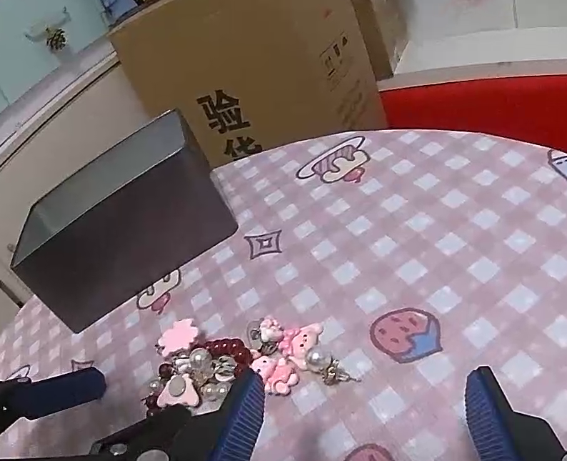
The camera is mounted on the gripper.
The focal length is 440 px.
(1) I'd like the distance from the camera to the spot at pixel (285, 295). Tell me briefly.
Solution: Measured from the camera, the spot at pixel (285, 295) is 22.7 cm away.
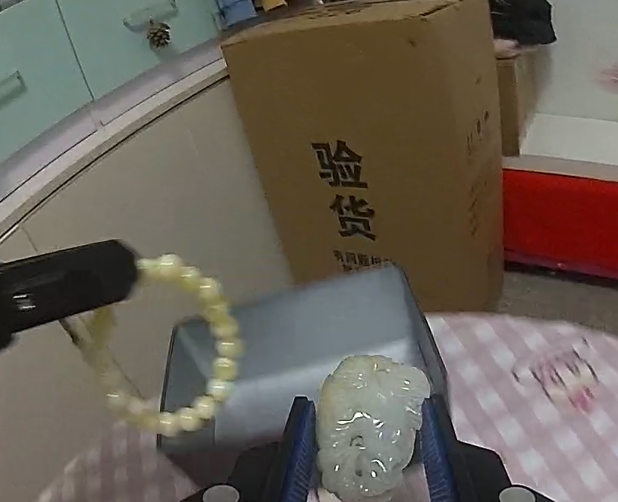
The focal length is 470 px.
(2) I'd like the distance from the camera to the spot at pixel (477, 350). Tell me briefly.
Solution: Measured from the camera, the spot at pixel (477, 350) is 28.2 cm away.
